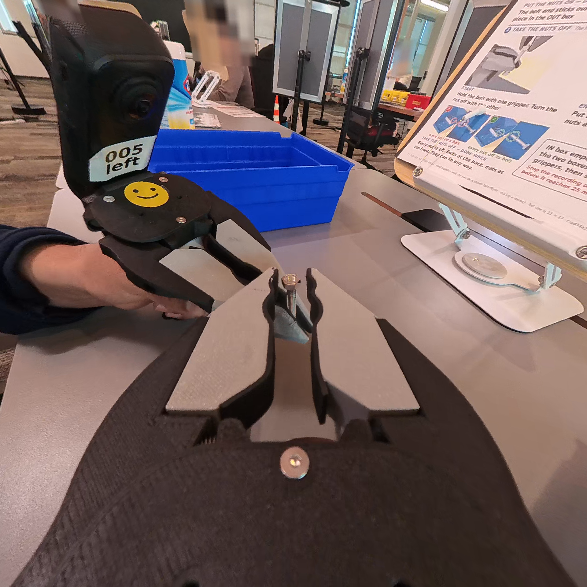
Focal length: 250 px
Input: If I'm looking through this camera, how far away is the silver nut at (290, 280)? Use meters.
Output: 0.145 meters
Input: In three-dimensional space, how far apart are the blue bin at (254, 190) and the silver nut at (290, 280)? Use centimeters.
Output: 23.8 centimeters
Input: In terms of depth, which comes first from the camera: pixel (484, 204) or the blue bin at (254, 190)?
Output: pixel (484, 204)
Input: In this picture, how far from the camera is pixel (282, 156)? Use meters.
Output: 0.523 meters
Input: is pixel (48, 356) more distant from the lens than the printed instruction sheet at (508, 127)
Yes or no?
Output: no
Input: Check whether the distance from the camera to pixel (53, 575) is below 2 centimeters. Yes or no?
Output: no
